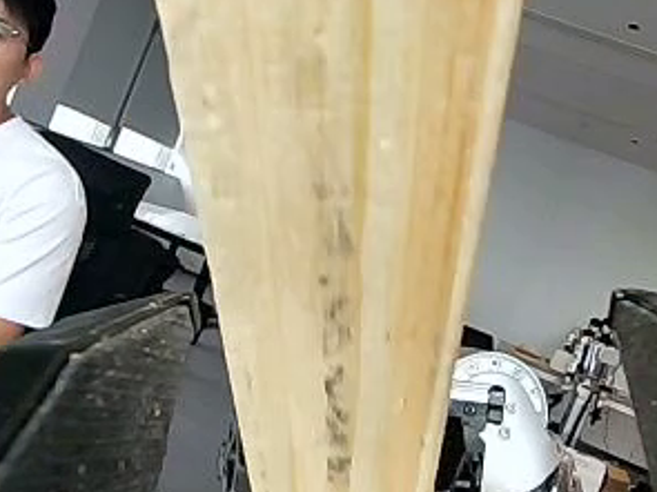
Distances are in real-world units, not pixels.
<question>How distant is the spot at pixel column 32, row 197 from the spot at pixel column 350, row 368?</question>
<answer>That's roughly 1133mm.</answer>
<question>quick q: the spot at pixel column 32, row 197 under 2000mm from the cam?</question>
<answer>Yes</answer>
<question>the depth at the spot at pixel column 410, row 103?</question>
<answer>Depth: 85mm.</answer>
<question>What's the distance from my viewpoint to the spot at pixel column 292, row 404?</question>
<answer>113mm, roughly.</answer>
